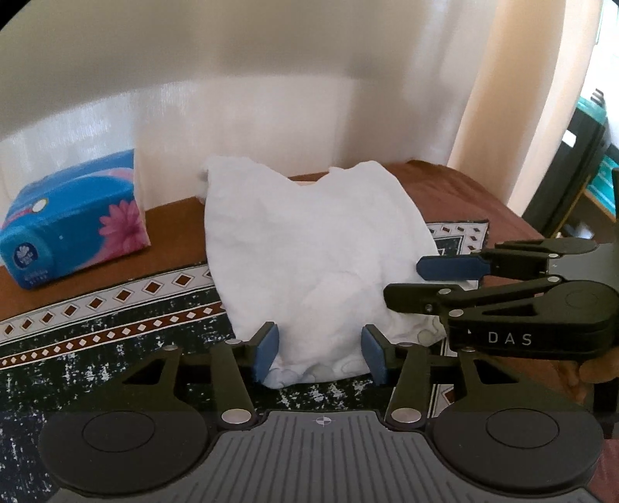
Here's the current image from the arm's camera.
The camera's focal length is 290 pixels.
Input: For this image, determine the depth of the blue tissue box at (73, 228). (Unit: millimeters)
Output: That's 157mm.
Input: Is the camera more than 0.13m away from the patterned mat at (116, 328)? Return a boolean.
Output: True
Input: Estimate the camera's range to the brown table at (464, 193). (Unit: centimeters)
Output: The camera is 39.3cm from the brown table at (464, 193).
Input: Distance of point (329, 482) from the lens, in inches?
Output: Point (329, 482) sits about 1.6in away.
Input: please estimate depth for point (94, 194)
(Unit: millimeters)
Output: Close to 161mm.
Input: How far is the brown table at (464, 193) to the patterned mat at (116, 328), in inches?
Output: Best guess: 17.8in.
